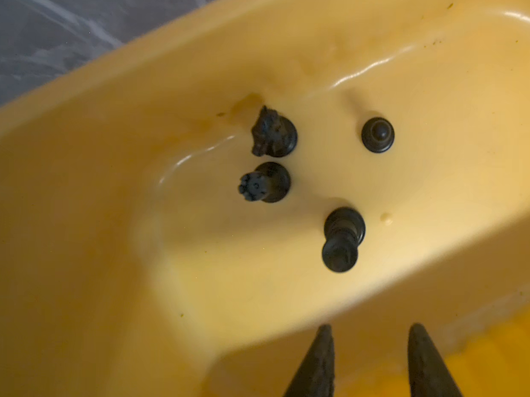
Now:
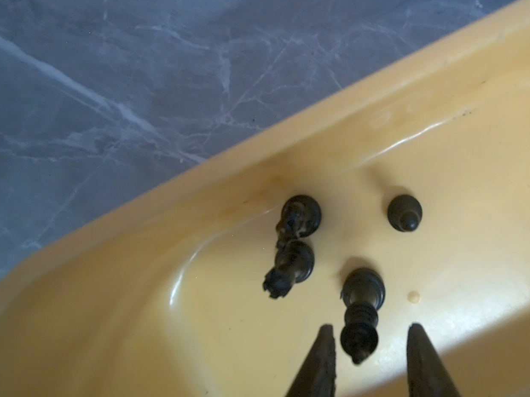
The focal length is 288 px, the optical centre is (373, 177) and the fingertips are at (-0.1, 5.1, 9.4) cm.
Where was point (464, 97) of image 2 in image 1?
[434, 22]
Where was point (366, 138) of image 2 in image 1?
[341, 57]
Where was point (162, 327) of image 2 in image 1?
[139, 251]
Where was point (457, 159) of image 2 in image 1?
[428, 85]
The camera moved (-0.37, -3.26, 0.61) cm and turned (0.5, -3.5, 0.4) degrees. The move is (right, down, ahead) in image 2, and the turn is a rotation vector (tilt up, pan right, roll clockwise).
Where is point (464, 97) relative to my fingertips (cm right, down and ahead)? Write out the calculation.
Same point in image 1: (434, 22)
Lens distortion: small
Without the rotation = (434, 22) rotated by (-0.5, 3.5, -0.4) degrees = (451, 22)
Parallax in y = 22 − 97 = -75 px
Pixels from centre = 22 − 177 = -155 px
Depth = (focal length × move down − pixels from centre × move ahead) / parallax = (288 × (-3.26) − (-155) × 0.61) / (-75) = (-938.88 − (-94.55)) / (-75) = -844.33 / (-75) = 11.3 cm
Right of the camera ≈ 3.6 cm
Down from the camera ≈ -2.9 cm
Offset = (right, down, depth) − fingertips = (3.6, -2.9, 11.3) − (-0.1, 5.1, 9.4) = (3.7, -8.0, 1.9) cm
Would the fingertips close on that exact spot? no
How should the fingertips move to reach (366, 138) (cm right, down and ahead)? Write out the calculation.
Same point in image 1: (341, 57)
Lens distortion: small
Without the rotation = (341, 57) rotated by (-0.5, 3.5, -0.4) degrees = (358, 61)
Parallax in y = 61 − 138 = -77 px
Pixels from centre = 61 − 177 = -116 px
Depth = (focal length × move down − pixels from centre × move ahead) / parallax = (288 × (-3.26) − (-116) × 0.61) / (-77) = (-938.88 − (-70.76)) / (-77) = -868.12 / (-77) = 11.3 cm
Right of the camera = (x − centre x) × depth / focal length = (366 − 373) × 11.3 / 288 = -0.3 cm
Down from the camera = (y − centre y) × depth / focal length = (138 − 177) × 11.3 / 288 = -1.5 cm
Offset = (right, down, depth) − fingertips = (-0.3, -1.5, 11.3) − (-0.1, 5.1, 9.4) = (-0.2, -6.6, 1.9) cm
Would the fingertips close on that exact spot? no
